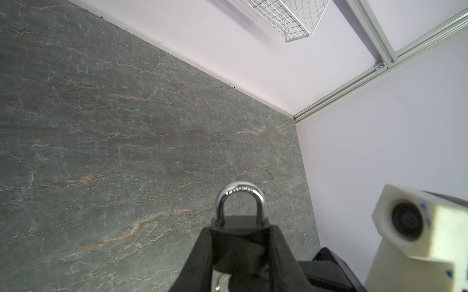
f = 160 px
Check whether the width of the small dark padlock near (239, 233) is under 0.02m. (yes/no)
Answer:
No.
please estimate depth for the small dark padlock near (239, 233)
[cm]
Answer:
It's about 8.3cm away.
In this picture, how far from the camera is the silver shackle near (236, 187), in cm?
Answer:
Looks like 8.4cm.
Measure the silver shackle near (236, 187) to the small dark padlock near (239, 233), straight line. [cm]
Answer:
Roughly 2.2cm in a straight line.
